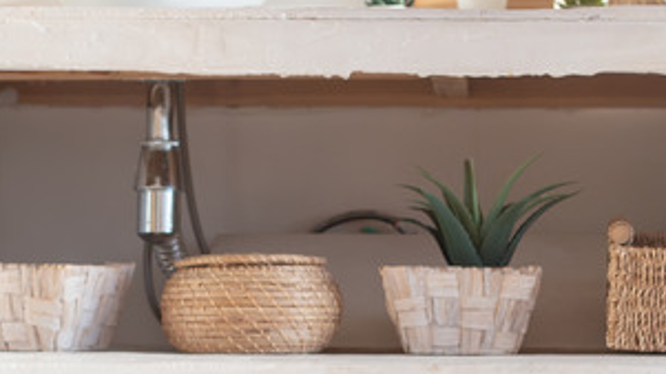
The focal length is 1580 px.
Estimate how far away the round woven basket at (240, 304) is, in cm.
164.8
